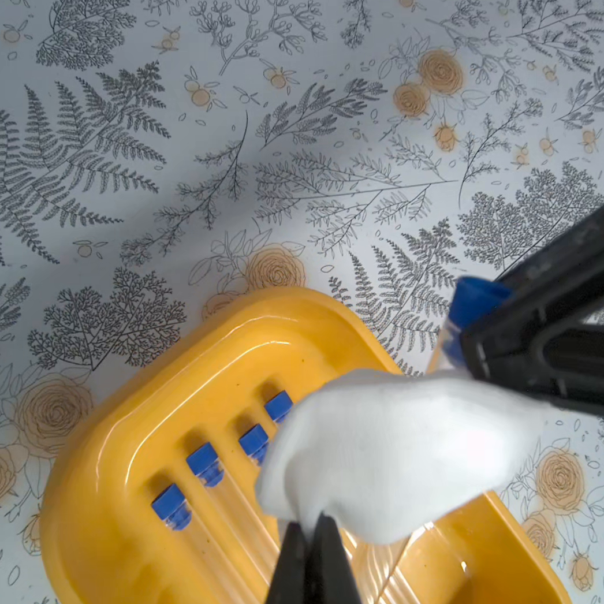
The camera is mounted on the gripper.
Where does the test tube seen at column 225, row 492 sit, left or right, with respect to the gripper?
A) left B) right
A
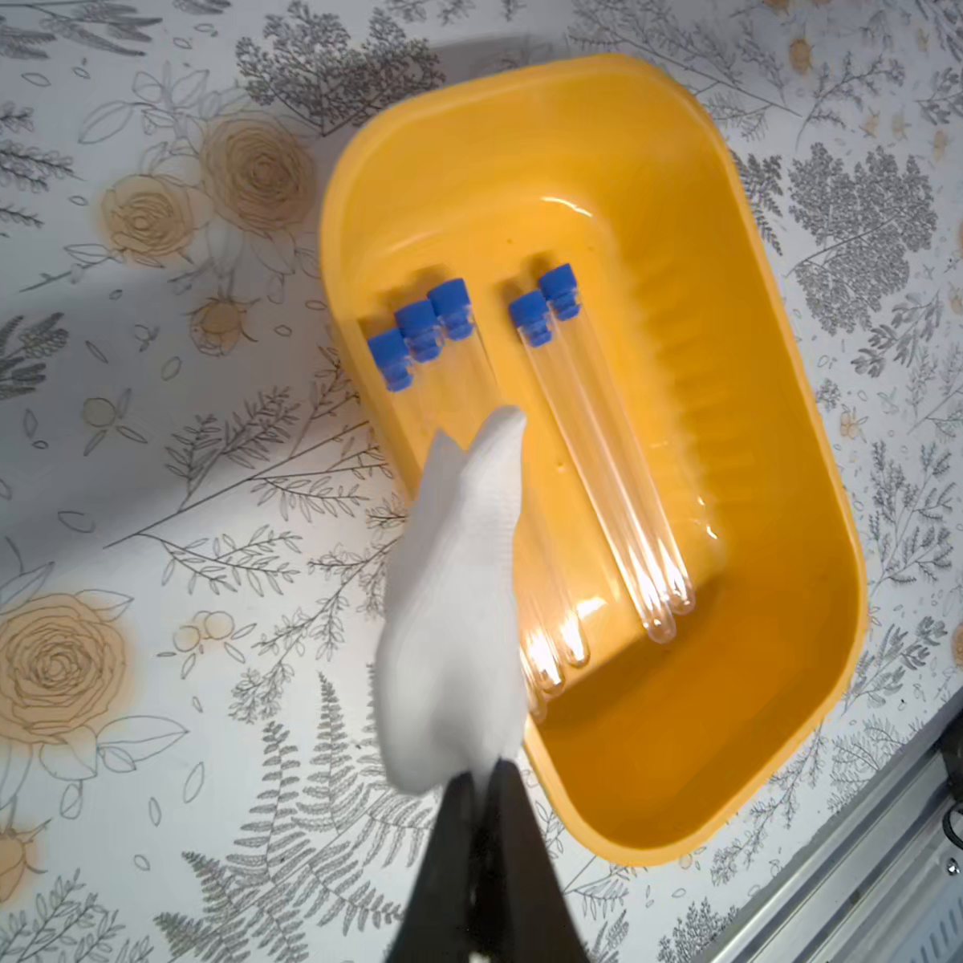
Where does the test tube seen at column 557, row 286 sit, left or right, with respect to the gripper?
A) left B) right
B
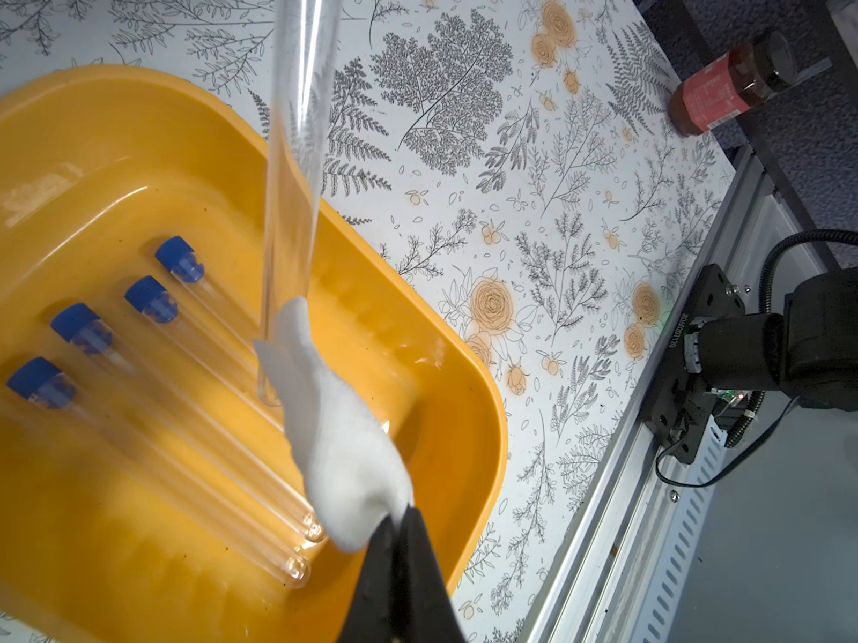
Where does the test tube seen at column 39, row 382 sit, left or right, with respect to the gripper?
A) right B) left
B
